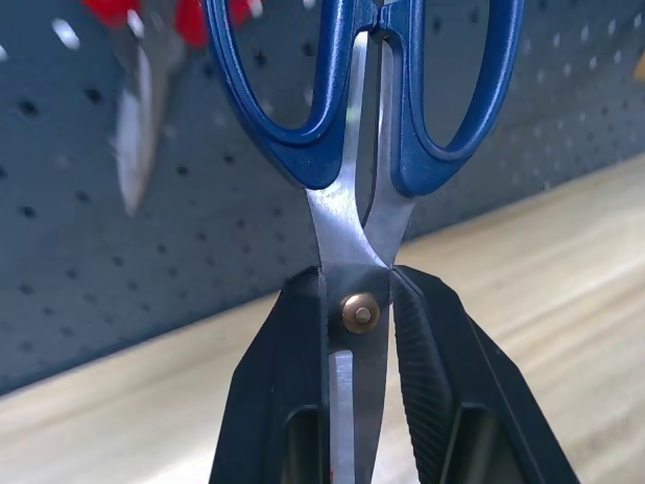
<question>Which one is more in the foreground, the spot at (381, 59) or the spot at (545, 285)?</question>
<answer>the spot at (381, 59)</answer>
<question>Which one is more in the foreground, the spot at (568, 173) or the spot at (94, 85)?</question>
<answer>the spot at (94, 85)</answer>
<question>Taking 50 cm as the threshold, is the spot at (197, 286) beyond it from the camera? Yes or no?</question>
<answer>no</answer>
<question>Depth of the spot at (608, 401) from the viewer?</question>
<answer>approximately 27.9 cm</answer>
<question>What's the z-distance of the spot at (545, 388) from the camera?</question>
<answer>approximately 28.3 cm</answer>
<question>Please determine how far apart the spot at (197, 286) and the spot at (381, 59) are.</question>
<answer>approximately 22.6 cm</answer>
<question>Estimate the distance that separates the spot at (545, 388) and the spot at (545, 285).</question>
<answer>approximately 9.1 cm</answer>
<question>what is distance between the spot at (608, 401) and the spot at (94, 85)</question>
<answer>approximately 35.6 cm</answer>
